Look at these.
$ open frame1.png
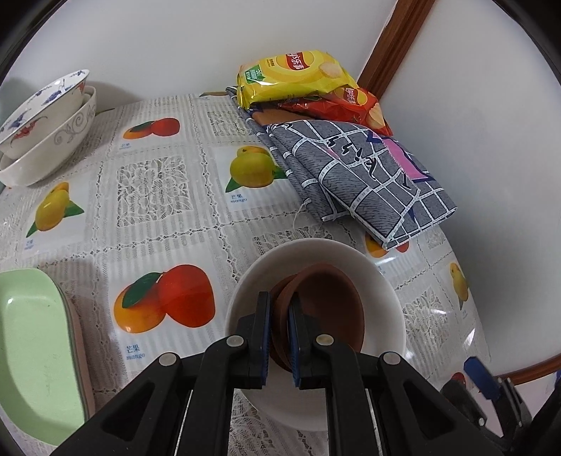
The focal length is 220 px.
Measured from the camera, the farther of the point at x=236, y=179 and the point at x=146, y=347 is the point at x=236, y=179.
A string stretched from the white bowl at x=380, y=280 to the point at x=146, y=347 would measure 18.0 centimetres.
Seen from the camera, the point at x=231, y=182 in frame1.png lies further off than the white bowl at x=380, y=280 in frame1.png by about 8.3 centimetres.
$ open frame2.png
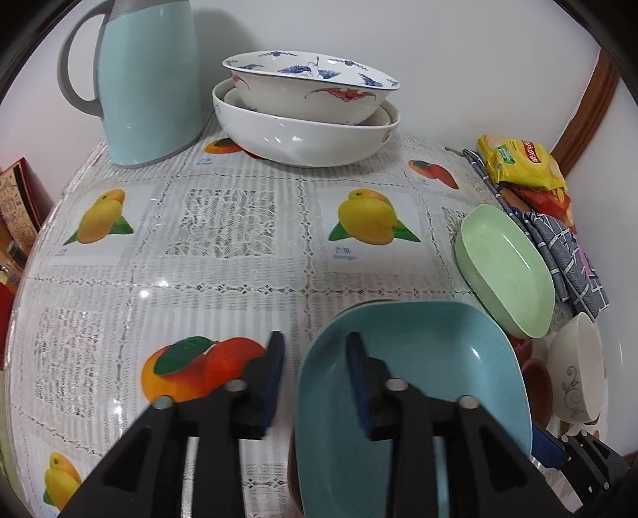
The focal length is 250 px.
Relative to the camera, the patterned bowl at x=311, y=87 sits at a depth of 14.2 centimetres.
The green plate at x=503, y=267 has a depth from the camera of 21.8 centimetres.
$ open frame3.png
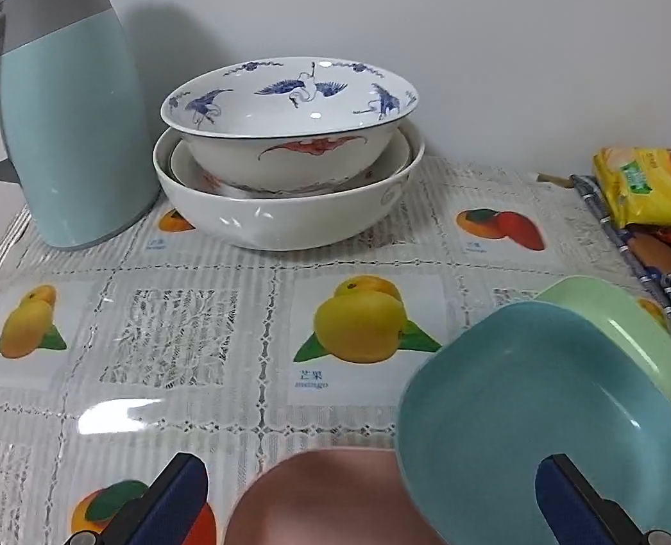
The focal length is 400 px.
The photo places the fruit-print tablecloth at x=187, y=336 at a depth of 22.6 centimetres.
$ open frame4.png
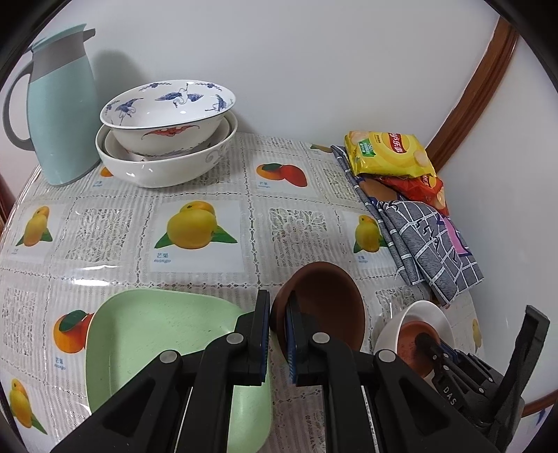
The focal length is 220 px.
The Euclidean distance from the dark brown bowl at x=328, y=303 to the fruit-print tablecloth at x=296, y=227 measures 14.5 centimetres.
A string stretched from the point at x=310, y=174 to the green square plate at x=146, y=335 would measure 32.6 centimetres.
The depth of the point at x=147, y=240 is 19.9 centimetres.
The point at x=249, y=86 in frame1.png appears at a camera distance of 26.8 centimetres.
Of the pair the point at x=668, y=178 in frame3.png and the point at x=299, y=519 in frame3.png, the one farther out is the point at x=668, y=178 in frame3.png.
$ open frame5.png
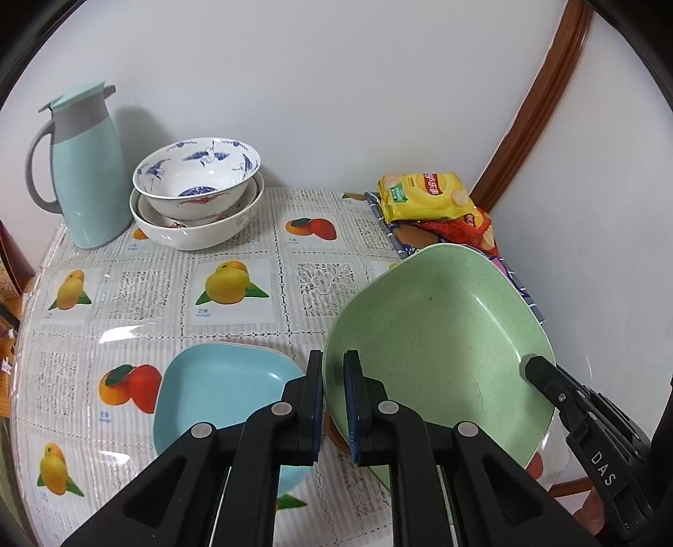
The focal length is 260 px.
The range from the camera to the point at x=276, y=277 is 32.6 centimetres.
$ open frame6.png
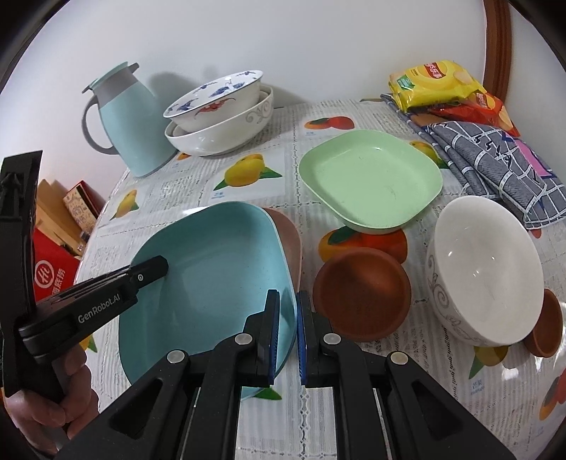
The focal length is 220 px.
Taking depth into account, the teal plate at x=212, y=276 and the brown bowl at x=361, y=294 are 11.5 centimetres apart.
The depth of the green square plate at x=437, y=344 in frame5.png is 14.3 centimetres.
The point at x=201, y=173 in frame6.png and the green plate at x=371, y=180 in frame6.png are 24.4 centimetres apart.
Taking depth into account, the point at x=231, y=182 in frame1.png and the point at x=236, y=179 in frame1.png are 0.7 centimetres apart.
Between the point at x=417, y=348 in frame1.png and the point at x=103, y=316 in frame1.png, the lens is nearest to the point at x=103, y=316 in frame1.png.
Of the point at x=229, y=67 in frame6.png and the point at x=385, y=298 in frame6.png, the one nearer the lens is the point at x=385, y=298 in frame6.png.
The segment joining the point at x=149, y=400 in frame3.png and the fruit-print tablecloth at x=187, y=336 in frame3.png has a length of 4.7 centimetres.
